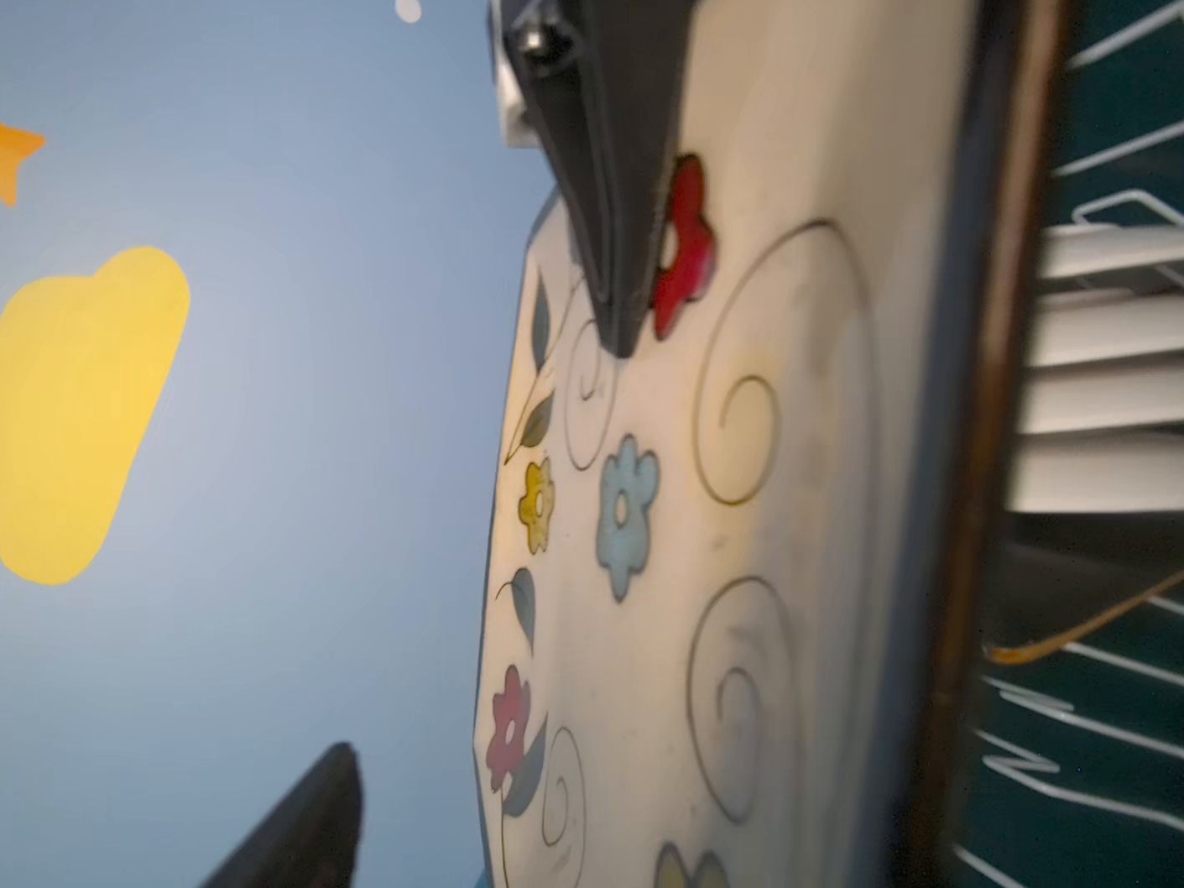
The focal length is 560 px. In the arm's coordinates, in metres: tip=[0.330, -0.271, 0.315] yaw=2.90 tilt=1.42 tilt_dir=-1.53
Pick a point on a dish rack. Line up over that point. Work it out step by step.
Dish rack: at (1183, 746)
Where the gripper would land: (662, 781)
Gap right in the image ~ -0.004 m
Gap up in the image ~ 0.046 m
Image right, in the arm's axes = (cos(yaw), sin(yaw)) = (cos(2.90), sin(2.90)) = (-0.971, 0.239)
Image up, in the arm's axes = (-sin(yaw), cos(yaw)) = (-0.239, -0.971)
Move = gap right * image right + gap up * image up = -0.004 * (-0.971, 0.239) + 0.046 * (-0.239, -0.971) = (-0.007, -0.046) m
Goal = tip + move = (0.330, -0.271) + (-0.007, -0.046) = (0.323, -0.317) m
Distance to move = sqrt((-0.007)**2 + (-0.046)**2) = 0.047 m
Lined up before the move (within 0.02 m)? 0.047 >= 0.02, so no
